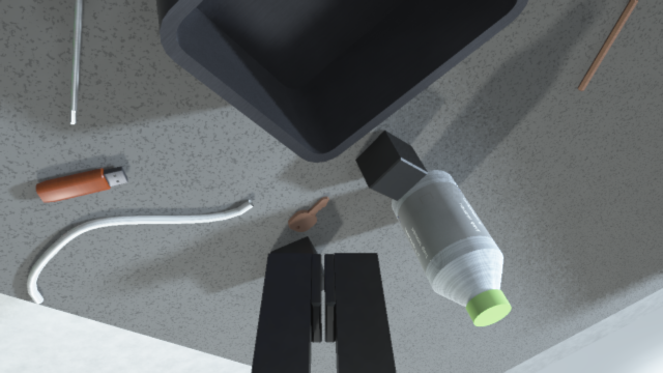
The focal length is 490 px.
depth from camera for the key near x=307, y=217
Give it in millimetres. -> 416 millimetres
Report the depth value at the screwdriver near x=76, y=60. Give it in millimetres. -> 256 millimetres
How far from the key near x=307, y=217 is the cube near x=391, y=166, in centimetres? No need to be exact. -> 10 centimetres
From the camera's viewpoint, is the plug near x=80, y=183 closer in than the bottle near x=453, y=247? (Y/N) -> Y
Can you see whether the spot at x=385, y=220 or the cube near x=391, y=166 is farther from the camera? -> the spot at x=385, y=220
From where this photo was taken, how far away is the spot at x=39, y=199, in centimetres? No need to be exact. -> 33 centimetres
